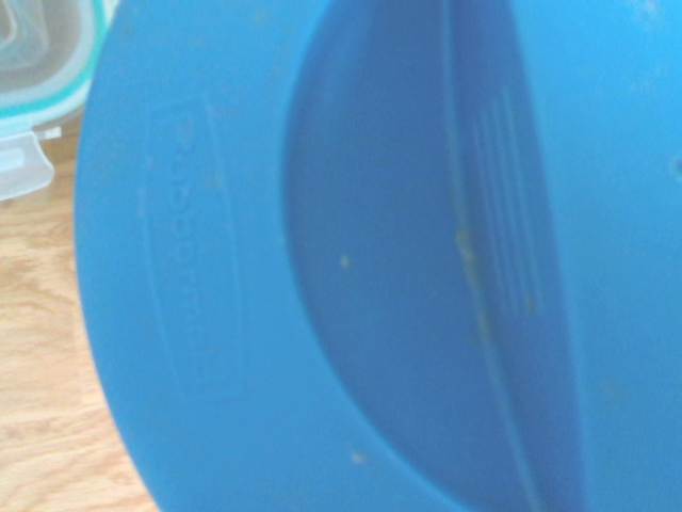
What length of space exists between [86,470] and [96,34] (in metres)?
0.194

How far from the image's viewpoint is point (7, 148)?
25.4cm

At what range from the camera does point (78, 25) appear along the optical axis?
258 millimetres

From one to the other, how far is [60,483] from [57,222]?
4.83 inches

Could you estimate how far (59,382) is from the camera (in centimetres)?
30.8

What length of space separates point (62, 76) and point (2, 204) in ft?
0.305

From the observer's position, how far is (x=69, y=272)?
12.34 inches

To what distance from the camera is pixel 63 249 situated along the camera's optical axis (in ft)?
1.032

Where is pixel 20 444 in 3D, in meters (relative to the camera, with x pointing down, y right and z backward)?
(0.090, -0.150, -0.304)

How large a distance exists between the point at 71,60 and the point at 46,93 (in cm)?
1.7

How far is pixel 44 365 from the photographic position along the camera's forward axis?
308 millimetres

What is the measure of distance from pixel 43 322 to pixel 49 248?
3.6 cm

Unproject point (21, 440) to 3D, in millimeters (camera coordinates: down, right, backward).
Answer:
(88, -149, -304)

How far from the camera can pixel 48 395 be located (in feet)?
1.006

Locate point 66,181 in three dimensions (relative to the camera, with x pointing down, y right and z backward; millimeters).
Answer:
(-33, -134, -317)

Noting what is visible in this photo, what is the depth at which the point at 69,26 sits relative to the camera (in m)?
0.258

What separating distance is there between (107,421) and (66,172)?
4.78 inches

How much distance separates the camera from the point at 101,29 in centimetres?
25.7
